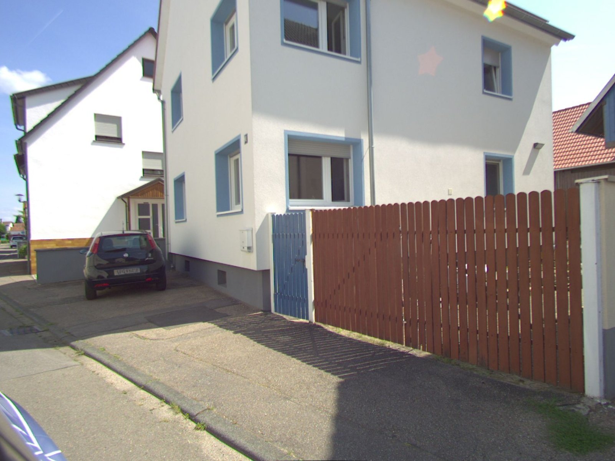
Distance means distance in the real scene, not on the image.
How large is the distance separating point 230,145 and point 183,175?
360 centimetres

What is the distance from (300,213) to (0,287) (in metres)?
10.8

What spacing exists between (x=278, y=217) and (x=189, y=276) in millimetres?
5889

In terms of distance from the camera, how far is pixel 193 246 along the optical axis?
10.4 meters

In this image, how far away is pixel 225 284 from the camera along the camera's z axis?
28.4 ft

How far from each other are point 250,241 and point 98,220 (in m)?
12.5

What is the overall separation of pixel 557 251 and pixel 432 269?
1.23 meters

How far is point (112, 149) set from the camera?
1672 cm

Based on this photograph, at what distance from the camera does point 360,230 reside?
16.0 feet

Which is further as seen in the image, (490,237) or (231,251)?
(231,251)

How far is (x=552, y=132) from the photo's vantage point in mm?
10759

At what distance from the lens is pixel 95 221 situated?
53.6 feet

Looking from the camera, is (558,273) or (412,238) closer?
(558,273)

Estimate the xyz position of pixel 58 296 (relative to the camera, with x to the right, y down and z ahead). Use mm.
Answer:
(-5659, 1467, 9033)

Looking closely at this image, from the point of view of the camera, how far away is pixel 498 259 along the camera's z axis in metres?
3.46

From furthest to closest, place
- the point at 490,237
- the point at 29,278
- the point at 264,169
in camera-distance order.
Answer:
the point at 29,278, the point at 264,169, the point at 490,237

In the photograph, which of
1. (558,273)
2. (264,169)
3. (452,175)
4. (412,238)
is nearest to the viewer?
(558,273)

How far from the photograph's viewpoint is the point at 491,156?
999 cm

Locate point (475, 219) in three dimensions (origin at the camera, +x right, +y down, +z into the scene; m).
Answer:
(1.63, -0.10, 3.63)

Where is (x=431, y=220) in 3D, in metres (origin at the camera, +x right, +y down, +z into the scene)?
(1.32, -0.11, 4.02)

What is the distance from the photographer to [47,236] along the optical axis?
50.5 feet

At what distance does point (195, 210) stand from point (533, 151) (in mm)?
9325

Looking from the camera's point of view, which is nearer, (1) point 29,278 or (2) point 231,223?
(2) point 231,223
